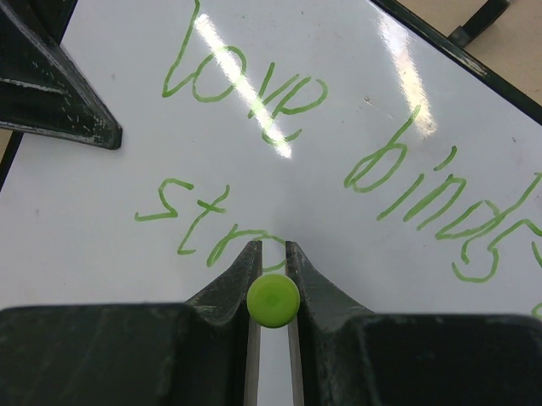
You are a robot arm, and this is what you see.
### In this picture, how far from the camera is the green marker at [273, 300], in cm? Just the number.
8

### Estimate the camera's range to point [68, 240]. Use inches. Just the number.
8

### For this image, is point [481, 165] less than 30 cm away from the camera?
Yes

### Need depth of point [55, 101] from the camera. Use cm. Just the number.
18

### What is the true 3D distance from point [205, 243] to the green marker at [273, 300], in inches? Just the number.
4

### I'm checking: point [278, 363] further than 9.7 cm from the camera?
Yes

